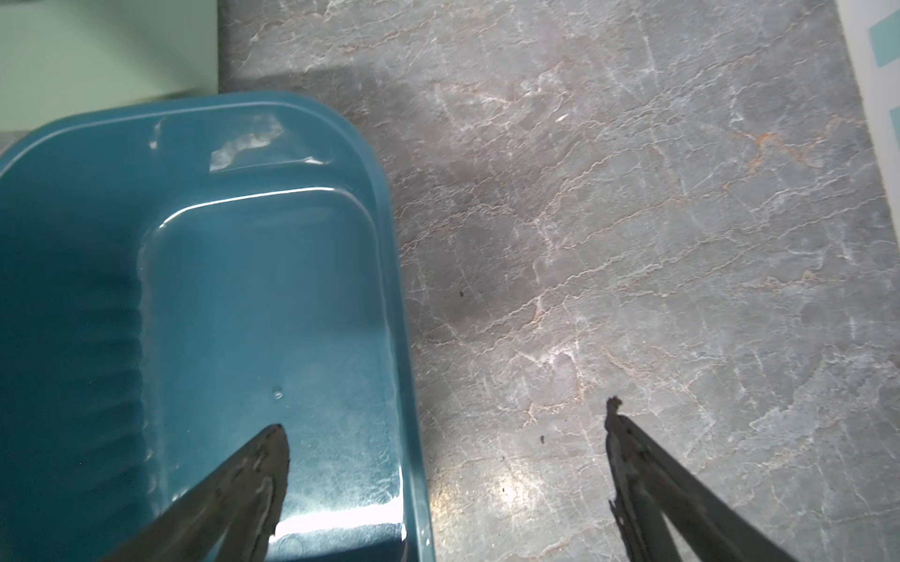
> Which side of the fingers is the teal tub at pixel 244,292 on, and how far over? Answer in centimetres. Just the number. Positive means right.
-11.6
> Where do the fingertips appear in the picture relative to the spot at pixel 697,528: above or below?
above
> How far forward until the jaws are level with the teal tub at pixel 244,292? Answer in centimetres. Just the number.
9.5
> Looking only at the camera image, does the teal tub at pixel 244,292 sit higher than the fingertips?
yes
